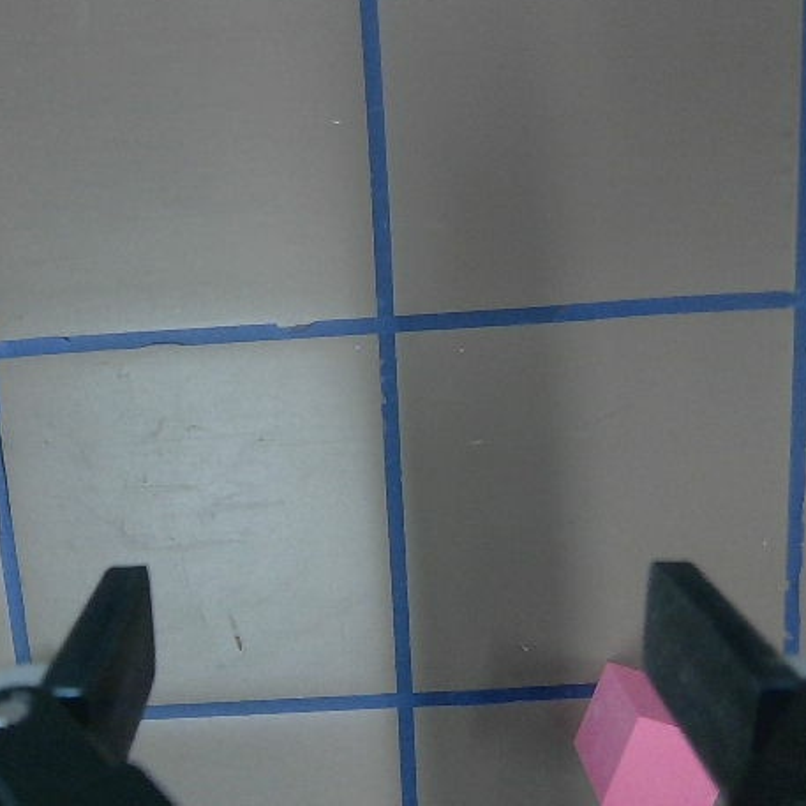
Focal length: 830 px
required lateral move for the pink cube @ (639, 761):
Right.
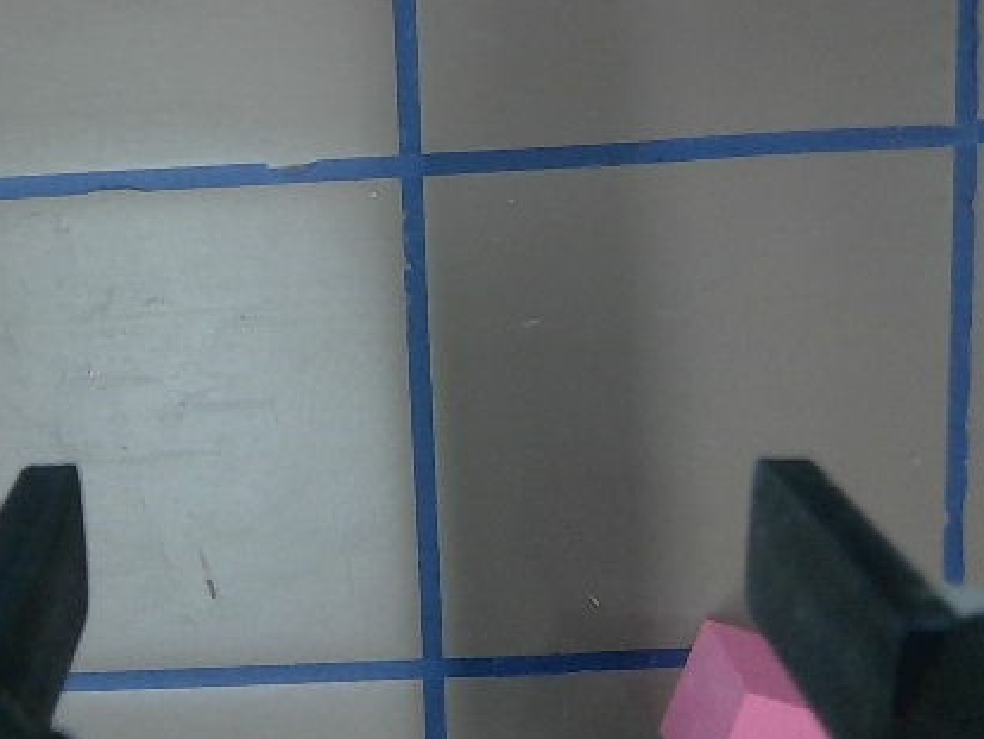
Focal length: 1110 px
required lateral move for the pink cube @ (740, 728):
Right.
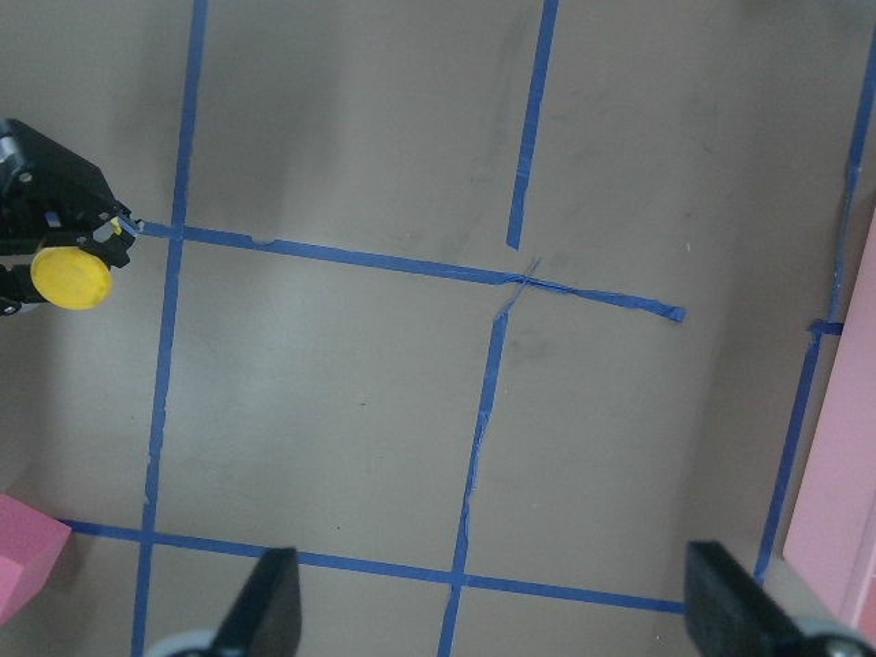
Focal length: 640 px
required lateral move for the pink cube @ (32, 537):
Left.
